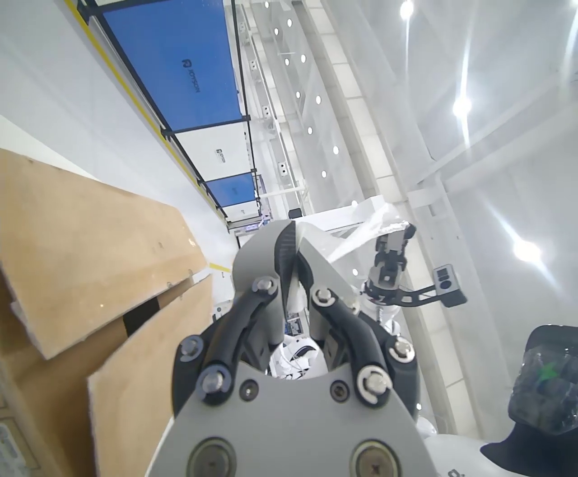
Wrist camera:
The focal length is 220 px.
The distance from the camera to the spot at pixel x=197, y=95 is 8 feet.
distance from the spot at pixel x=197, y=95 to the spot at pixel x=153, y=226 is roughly 9 feet
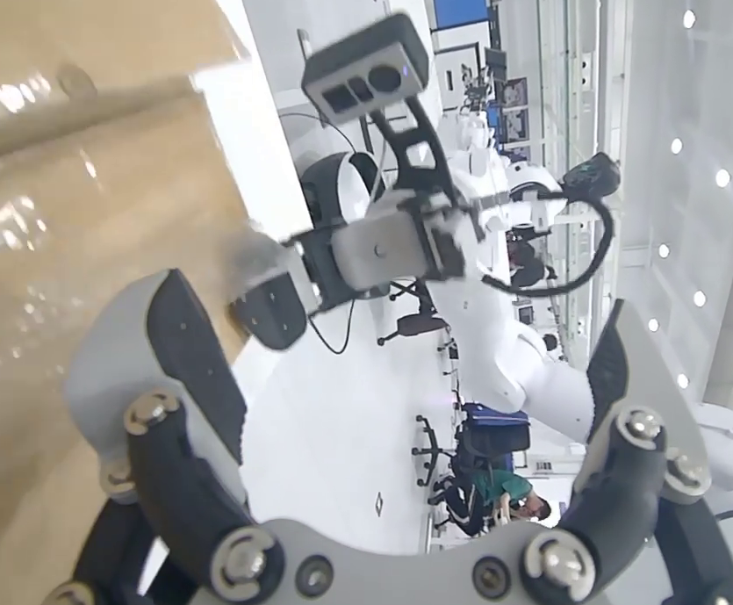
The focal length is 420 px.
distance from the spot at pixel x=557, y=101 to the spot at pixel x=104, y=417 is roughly 24 feet
